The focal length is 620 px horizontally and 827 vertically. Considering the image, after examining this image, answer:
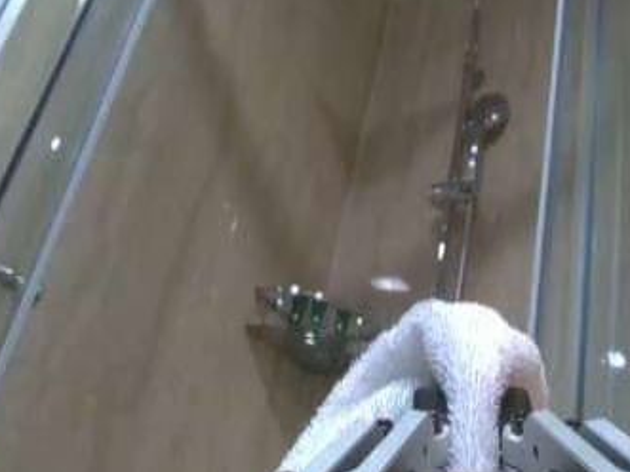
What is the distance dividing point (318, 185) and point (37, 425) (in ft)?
2.506

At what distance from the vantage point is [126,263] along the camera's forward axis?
1.236 metres

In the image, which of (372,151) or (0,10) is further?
(372,151)

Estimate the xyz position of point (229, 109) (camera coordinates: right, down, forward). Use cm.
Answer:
(-18.5, -21.5, 144.3)

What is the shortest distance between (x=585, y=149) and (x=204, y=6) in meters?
0.917

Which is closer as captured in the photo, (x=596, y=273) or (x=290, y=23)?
(x=596, y=273)

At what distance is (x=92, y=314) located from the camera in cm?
118.2

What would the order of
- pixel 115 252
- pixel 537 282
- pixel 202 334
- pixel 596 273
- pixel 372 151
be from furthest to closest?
pixel 372 151, pixel 202 334, pixel 115 252, pixel 596 273, pixel 537 282

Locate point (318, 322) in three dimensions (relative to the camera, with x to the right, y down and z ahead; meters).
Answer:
(0.014, 0.144, 1.421)

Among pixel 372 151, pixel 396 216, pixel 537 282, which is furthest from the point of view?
pixel 372 151

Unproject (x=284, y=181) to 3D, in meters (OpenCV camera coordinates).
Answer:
(-0.068, -0.101, 1.547)

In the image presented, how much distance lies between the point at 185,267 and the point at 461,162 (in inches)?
25.15

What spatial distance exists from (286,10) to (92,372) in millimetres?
804

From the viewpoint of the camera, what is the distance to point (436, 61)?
1.685m

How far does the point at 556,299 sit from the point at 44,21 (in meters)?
0.900

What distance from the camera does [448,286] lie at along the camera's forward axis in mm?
1369

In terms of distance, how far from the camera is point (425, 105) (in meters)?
1.647

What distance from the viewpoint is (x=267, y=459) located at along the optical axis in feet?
4.721

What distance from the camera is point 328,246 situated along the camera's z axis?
1.641 meters

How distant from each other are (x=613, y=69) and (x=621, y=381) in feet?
1.228

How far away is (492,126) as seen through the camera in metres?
1.429

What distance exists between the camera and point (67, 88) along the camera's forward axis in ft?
2.323
